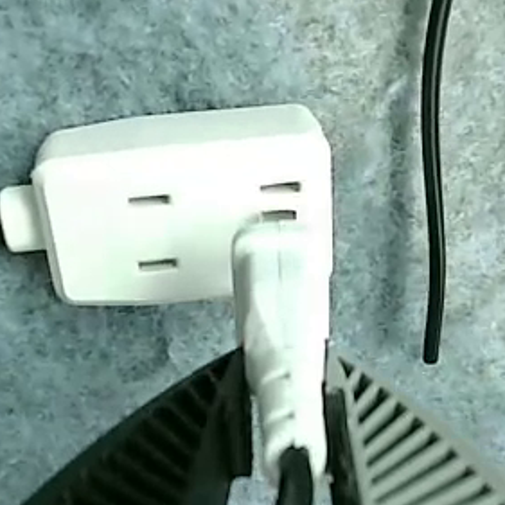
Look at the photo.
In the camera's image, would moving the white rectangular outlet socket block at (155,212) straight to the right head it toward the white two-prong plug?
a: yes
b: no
a
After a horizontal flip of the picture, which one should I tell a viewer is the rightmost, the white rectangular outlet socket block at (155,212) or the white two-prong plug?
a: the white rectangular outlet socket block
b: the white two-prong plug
a
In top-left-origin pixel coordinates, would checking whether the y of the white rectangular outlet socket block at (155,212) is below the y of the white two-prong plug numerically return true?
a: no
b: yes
b
